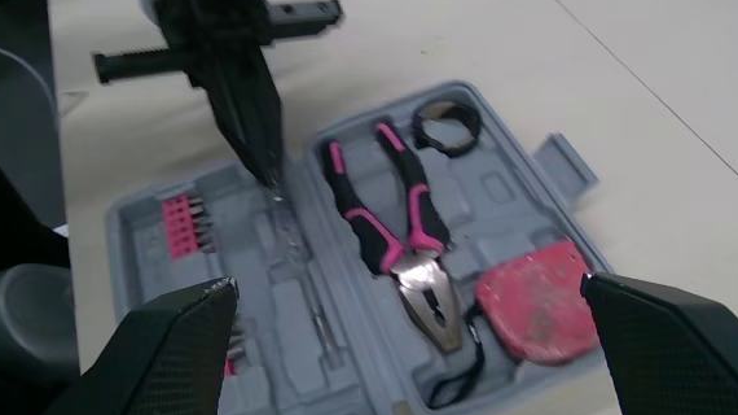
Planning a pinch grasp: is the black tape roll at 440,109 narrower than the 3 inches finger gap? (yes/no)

yes

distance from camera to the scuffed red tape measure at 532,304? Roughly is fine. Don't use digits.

ten inches

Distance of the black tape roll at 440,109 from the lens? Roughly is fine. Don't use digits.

thirteen inches

